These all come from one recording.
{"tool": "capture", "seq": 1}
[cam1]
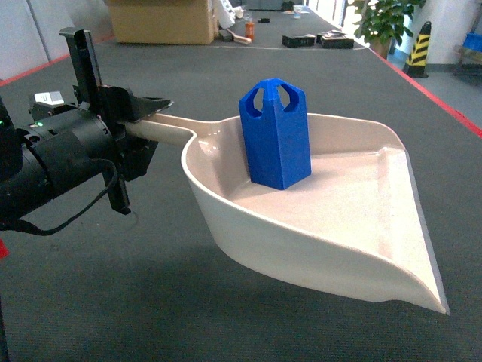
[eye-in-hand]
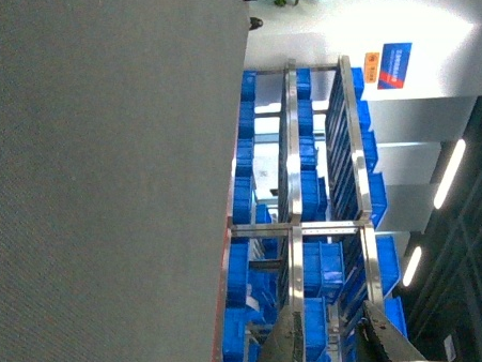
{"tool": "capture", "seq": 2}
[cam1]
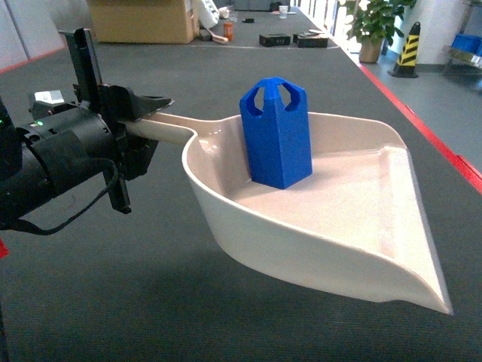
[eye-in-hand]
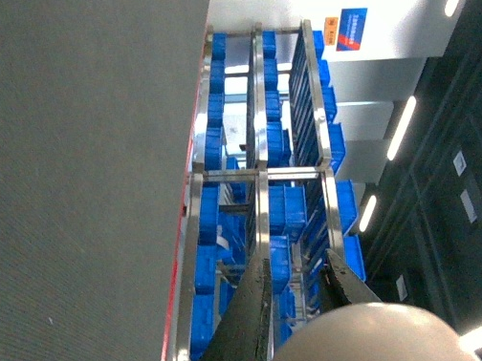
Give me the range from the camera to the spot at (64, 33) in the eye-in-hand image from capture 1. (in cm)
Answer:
30.8
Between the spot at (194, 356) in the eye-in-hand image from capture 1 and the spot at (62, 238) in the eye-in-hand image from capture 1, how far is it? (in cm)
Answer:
39.8
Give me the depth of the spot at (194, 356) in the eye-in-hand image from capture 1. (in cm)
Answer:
62.1
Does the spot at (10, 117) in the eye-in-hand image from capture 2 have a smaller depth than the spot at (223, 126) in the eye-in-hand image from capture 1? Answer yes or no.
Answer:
Yes.
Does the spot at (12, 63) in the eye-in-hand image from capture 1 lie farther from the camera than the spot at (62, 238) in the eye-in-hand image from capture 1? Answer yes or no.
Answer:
No.
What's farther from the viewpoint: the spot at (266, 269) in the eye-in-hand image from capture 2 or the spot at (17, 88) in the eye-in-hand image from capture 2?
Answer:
spot at (17, 88) in the eye-in-hand image from capture 2
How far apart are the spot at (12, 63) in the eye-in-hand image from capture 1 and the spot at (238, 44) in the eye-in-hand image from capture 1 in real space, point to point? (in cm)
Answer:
88.8
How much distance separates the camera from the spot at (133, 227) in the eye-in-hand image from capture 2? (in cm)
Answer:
46.8
